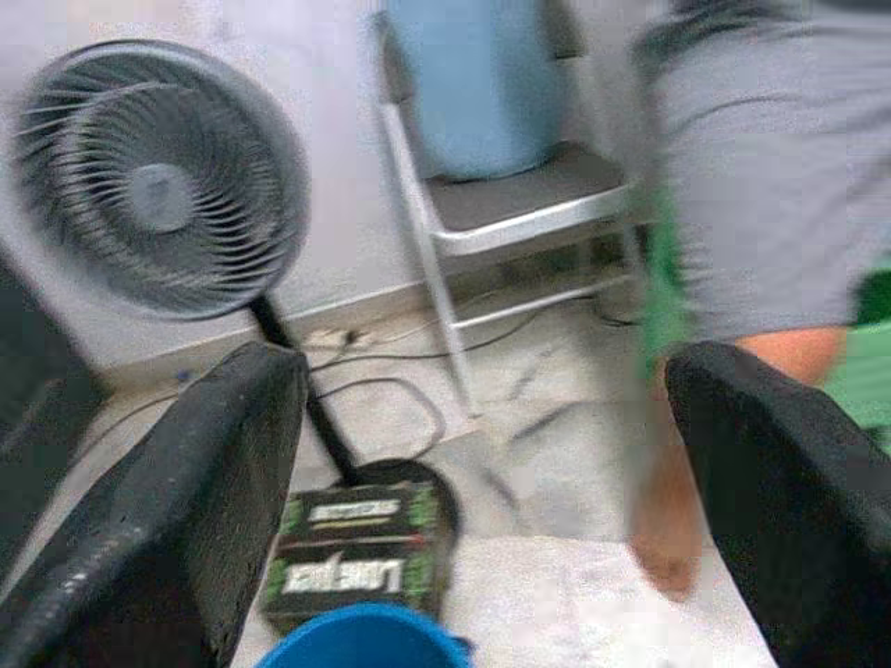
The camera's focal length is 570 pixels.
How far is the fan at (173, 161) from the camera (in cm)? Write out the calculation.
Physical size ≈ 24.8 cm
Opposite edges: (141, 313), (198, 52)
Size in the image = sqrt((198 - 141)^2 + (313 - 52)^2) = 267 px
Depth = focal length * physical size / size in the image = 570 * 24.8 / 267 = 52.9 cm
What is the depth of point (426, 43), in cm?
103.7
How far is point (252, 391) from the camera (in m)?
0.08
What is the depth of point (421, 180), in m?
1.17
